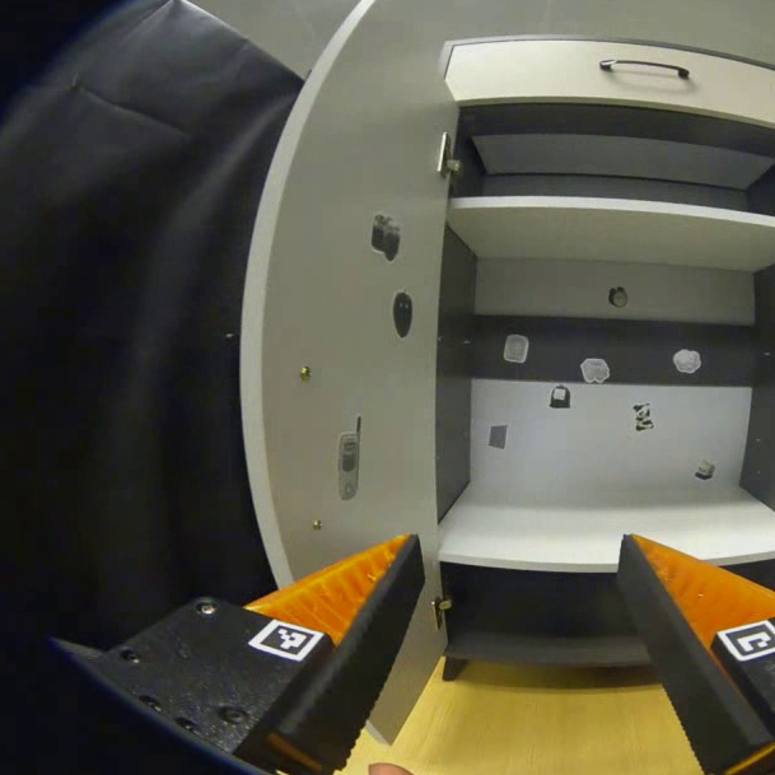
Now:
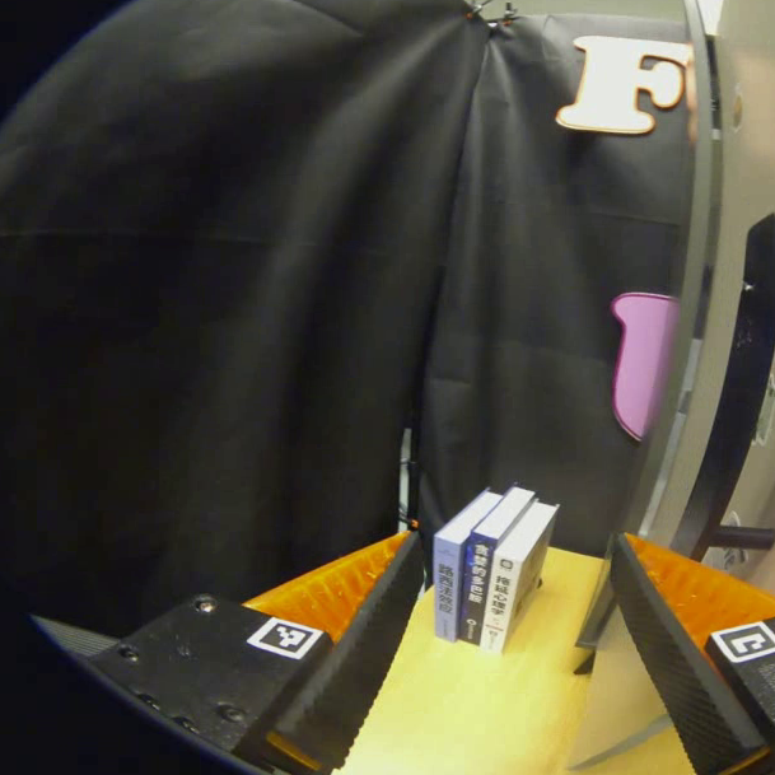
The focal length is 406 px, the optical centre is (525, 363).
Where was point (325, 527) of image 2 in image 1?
[215, 564]
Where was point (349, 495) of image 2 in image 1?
[224, 530]
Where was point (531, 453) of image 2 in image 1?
hidden
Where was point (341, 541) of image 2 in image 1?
[235, 567]
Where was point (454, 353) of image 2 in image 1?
hidden
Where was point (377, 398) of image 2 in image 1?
[238, 453]
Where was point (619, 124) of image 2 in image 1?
hidden
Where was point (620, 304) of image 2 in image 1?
hidden
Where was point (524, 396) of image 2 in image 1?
hidden
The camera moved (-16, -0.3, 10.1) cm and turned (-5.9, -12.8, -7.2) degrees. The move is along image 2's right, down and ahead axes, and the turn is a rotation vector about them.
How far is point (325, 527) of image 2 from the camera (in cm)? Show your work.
Match in image 1: (215, 564)
Lens distortion: too large to triangulate
Estimated depth ≈ 52.6 cm
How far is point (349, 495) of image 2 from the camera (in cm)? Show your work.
Match in image 1: (224, 530)
Lens distortion: too large to triangulate
Estimated depth ≈ 57.5 cm
